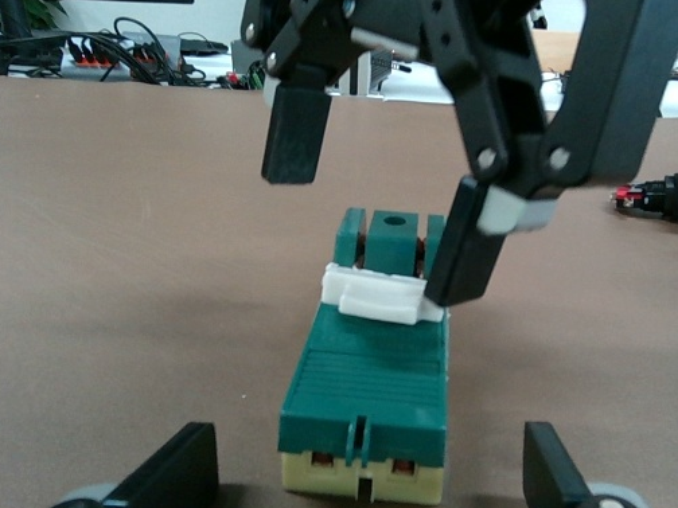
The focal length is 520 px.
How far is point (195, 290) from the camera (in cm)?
23.9
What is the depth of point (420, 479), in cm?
13.8
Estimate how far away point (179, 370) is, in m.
0.19
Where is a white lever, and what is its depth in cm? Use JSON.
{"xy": [373, 300], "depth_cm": 15.7}
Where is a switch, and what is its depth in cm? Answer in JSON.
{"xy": [367, 395], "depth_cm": 14.0}
